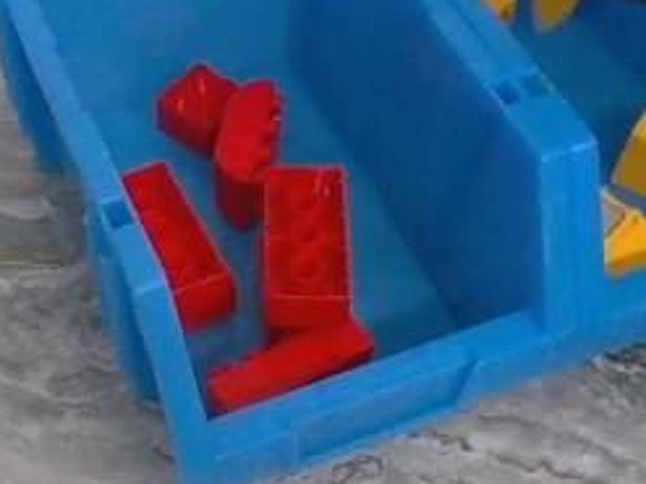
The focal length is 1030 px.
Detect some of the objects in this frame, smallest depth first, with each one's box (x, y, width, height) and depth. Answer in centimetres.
- red toy brick: [262, 165, 91, 167]; 38.0 cm
- red toy brick: [207, 317, 167, 96]; 38.4 cm
- red toy brick: [123, 162, 115, 170]; 39.4 cm
- red toy brick: [214, 78, 68, 150]; 44.9 cm
- red toy brick: [157, 63, 81, 94]; 47.5 cm

